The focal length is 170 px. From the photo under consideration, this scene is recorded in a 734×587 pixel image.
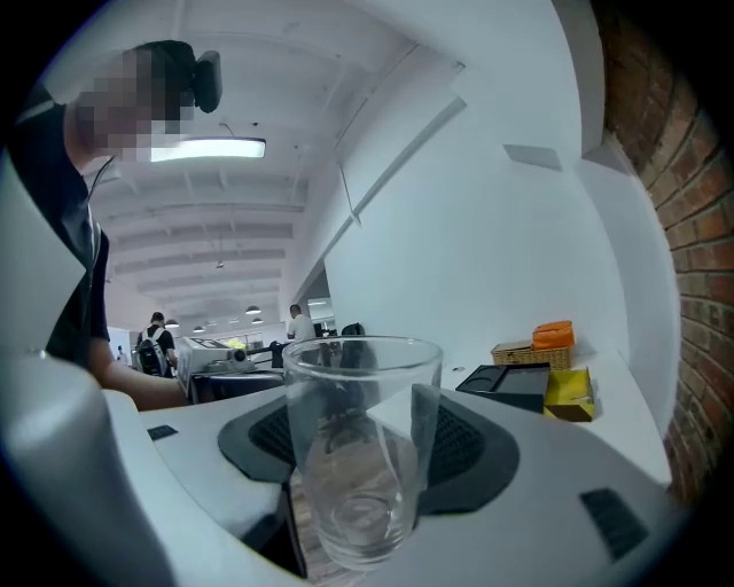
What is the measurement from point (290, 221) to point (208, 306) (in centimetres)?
370.6

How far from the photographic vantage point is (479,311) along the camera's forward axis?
76.8cm

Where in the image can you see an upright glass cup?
(361,453)

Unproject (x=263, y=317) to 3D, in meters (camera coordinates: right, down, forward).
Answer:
(-3.332, 0.684, 4.995)

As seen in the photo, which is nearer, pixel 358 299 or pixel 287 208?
pixel 358 299

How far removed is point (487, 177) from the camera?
2.054 feet

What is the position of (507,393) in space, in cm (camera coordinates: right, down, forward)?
(36.4, 25.7, 34.3)

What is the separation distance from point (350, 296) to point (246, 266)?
423.0 cm

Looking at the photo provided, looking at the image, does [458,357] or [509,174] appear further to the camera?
[458,357]

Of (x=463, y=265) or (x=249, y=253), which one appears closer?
(x=463, y=265)

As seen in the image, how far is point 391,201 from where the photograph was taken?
1.182 meters

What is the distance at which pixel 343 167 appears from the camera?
5.180 ft

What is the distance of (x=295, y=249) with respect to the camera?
3586 millimetres

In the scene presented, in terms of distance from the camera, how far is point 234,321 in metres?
4.621

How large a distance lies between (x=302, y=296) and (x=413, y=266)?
12.451 ft

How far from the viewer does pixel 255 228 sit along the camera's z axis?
3.276m

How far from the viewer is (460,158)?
2.331 ft

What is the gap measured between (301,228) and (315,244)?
3.185 feet
